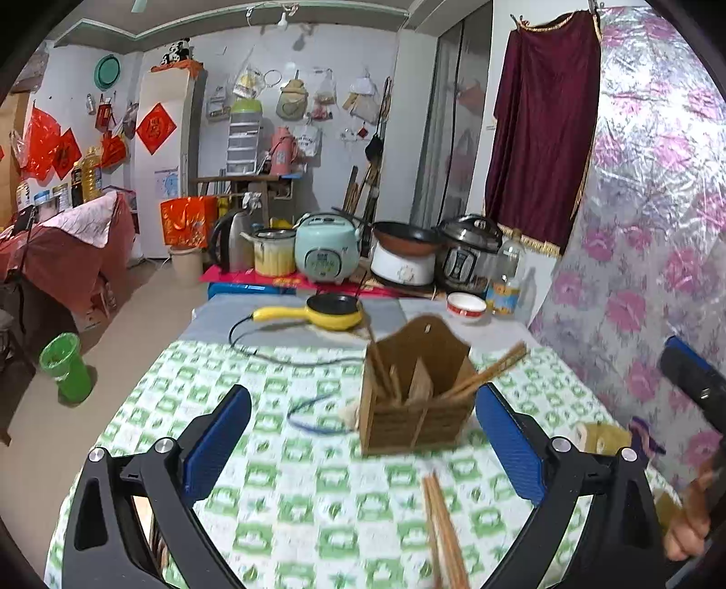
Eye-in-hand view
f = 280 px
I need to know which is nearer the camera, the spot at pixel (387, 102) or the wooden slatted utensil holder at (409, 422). wooden slatted utensil holder at (409, 422)
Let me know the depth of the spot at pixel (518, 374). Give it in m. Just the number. 0.550
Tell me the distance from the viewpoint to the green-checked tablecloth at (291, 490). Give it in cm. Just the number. 28.6
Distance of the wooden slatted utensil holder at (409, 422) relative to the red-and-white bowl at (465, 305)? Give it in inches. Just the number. 20.8
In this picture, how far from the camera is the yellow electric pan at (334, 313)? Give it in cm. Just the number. 67.8
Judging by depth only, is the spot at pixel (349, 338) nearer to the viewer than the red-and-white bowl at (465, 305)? Yes
